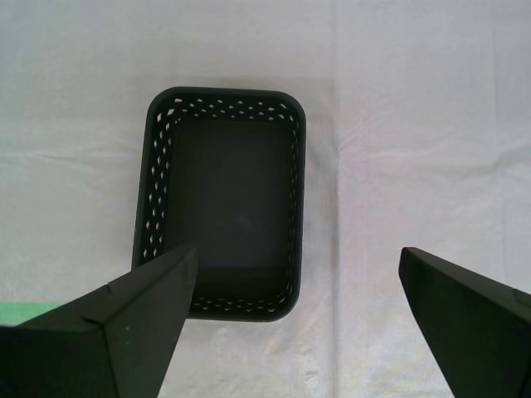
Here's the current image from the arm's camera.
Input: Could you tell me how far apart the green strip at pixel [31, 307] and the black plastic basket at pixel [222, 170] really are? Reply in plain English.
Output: I'd say 226mm.
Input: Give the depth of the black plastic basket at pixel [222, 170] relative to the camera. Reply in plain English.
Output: Looks like 322mm.
